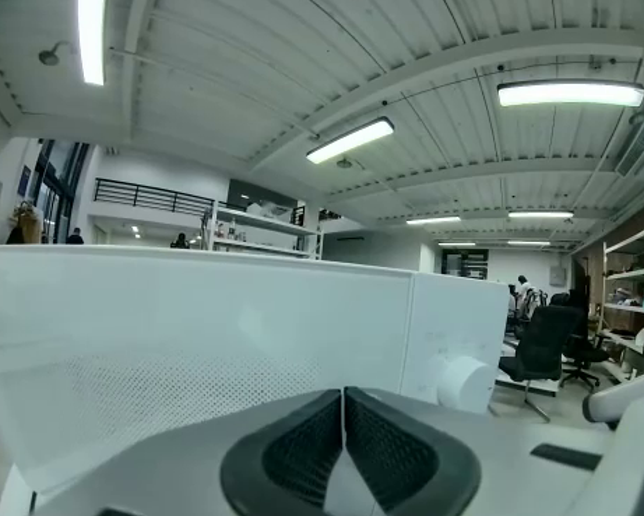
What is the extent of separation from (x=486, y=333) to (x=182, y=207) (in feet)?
18.867

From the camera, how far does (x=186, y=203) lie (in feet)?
15.120

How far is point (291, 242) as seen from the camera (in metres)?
4.082

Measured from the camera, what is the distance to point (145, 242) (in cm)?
432.7

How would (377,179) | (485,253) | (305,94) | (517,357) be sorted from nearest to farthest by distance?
(517,357), (305,94), (377,179), (485,253)

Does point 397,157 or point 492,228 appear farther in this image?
point 492,228

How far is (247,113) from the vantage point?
2319mm

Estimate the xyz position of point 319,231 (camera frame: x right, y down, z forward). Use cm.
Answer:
(-5.3, -48.8, 388.9)

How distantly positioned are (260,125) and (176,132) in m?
1.231

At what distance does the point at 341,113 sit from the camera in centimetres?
201.4

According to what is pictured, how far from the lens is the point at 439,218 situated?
4.008 metres

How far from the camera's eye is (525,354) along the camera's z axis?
3.473 feet

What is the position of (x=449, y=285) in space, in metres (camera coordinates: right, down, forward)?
(0.076, 0.015, 0.113)

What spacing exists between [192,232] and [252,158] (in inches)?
107.84

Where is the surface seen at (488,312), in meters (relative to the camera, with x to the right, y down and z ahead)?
(0.114, 0.035, 0.117)

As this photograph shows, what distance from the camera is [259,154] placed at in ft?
10.312

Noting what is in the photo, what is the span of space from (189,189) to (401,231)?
4.796 metres

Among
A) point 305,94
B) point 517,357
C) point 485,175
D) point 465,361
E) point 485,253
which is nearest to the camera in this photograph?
point 465,361

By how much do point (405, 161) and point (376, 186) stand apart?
0.821 meters

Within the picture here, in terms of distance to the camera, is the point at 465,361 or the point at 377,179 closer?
the point at 465,361

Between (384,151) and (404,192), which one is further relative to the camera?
(404,192)

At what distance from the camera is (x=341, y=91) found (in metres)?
1.906

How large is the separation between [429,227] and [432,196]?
75.3 centimetres
